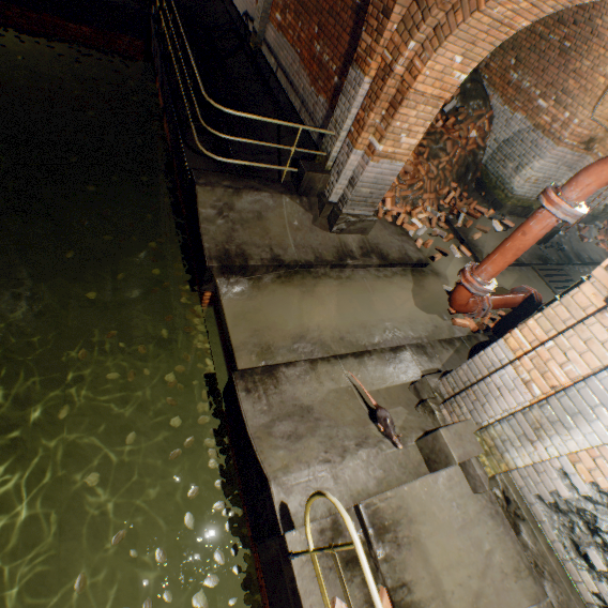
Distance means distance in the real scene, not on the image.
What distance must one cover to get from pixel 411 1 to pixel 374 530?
5923mm

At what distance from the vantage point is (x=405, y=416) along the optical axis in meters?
4.19

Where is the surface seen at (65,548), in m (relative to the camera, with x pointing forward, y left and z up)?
(6.26, 4.31, -4.42)

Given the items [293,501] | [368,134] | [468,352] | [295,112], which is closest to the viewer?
[293,501]

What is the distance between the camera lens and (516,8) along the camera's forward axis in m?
3.51

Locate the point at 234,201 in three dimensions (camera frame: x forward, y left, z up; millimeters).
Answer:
(5432, 1097, 1631)

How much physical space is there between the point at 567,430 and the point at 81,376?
9011 millimetres

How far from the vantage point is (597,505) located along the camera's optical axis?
289 cm

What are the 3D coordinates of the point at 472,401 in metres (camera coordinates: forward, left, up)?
(3.76, -1.84, -1.07)

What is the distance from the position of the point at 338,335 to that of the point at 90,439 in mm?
6053

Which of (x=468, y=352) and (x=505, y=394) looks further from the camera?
(x=468, y=352)

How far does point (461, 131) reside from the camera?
28.1 ft

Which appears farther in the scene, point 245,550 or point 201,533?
point 201,533

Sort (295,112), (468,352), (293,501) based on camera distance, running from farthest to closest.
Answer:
(295,112) → (468,352) → (293,501)

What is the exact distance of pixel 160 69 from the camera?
8.19 metres

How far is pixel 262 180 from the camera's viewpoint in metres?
5.88

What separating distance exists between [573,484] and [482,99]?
8735 millimetres

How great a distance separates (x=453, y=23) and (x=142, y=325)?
28.2 ft

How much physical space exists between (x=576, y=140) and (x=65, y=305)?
12.8m

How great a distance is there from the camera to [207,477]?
6.16m

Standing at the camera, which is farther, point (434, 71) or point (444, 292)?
point (444, 292)

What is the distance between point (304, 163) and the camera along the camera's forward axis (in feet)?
19.2

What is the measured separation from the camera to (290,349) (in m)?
4.75
